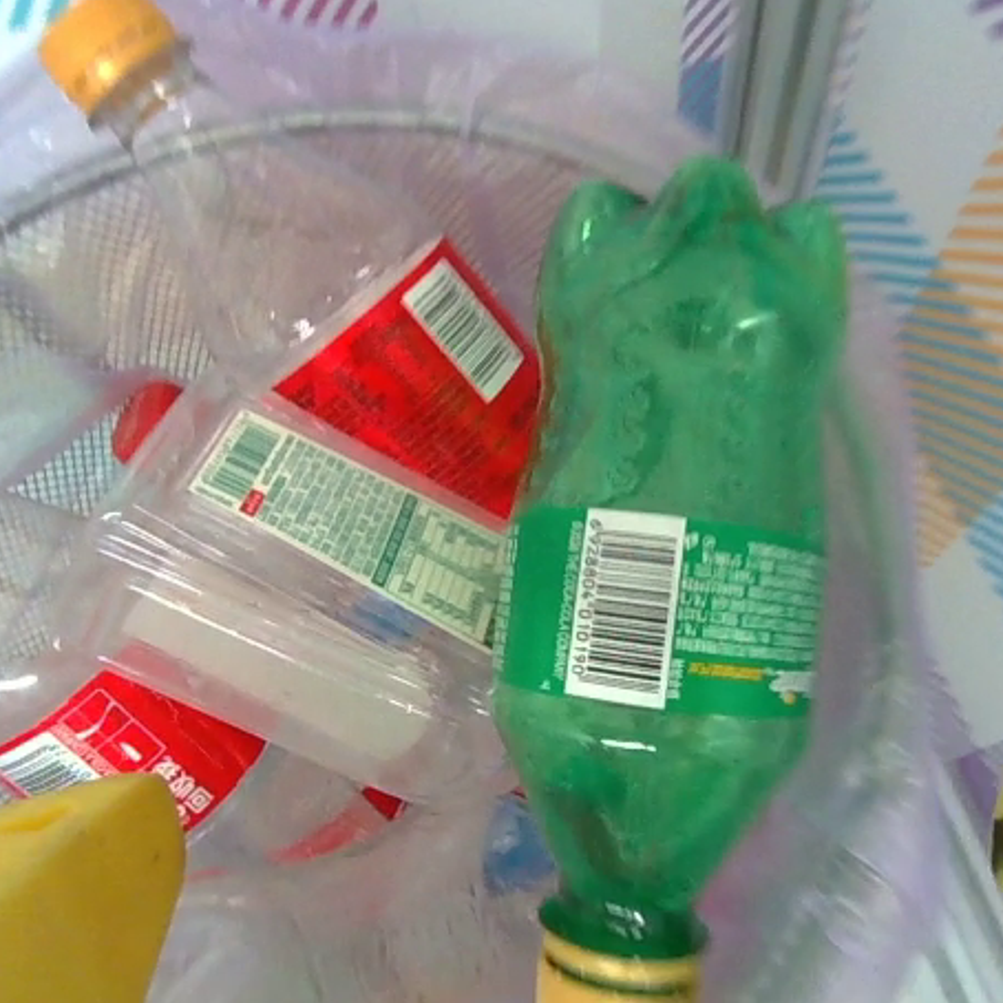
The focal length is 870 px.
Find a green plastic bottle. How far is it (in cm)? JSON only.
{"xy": [672, 597], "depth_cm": 14.4}
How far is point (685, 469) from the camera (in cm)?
14.8
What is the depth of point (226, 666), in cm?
19.6
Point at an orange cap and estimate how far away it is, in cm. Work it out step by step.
Pixel: (104, 45)
Endpoints: (54, 79), (152, 2)
Size in pixels = √((152 − 54)² + (79 − 2)²) = 125 px
Physical size ≈ 2.9 cm
Distance from the camera = focal length × physical size / size in pixels = 870 × 2.9 / 125 = 20.2 cm
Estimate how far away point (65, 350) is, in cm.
22.9
